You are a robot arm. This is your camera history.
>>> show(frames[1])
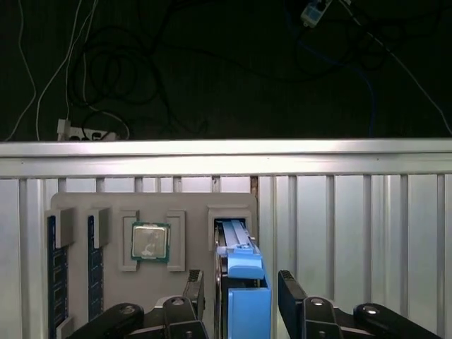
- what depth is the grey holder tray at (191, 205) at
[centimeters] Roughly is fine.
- Approx. 28 cm
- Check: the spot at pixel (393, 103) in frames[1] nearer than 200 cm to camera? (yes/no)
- Yes
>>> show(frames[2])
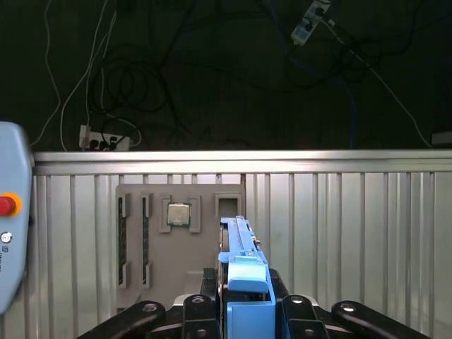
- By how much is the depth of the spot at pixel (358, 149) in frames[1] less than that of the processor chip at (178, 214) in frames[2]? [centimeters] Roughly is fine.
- 15 cm
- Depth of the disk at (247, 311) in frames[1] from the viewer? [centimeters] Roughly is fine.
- Approx. 13 cm
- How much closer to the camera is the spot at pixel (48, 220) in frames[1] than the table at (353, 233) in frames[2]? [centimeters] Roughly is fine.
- 21 cm
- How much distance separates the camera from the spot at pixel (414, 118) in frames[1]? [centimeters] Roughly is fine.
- Approx. 113 cm
